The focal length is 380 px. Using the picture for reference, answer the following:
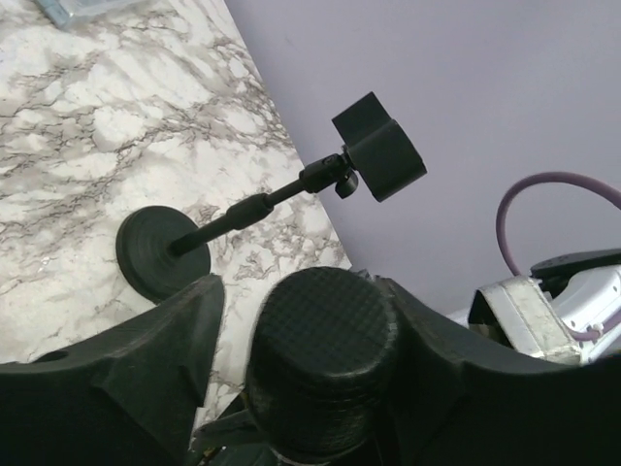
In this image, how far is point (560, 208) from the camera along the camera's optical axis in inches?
25.80

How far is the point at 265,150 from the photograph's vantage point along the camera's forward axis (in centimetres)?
67.0

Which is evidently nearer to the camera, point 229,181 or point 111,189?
point 111,189

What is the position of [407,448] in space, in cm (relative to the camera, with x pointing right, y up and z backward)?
(2.5, -5.6, -10.0)

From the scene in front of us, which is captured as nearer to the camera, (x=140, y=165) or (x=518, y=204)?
(x=140, y=165)

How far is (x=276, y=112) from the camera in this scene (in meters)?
0.755

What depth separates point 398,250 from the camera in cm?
78.1

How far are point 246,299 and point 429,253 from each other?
41.3cm

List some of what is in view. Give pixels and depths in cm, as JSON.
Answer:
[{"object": "black round-based stand", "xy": [163, 254], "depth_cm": 39.1}]

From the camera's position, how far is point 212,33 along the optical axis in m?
0.662

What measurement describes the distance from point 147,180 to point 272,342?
39.1cm

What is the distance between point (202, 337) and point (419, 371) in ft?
0.231

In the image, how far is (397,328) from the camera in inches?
4.11

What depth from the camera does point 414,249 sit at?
767 mm

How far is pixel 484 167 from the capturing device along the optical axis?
0.676m

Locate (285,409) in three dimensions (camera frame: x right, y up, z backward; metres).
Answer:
(-0.008, -0.048, -0.106)

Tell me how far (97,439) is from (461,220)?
72.8 cm

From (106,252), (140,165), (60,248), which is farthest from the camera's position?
(140,165)
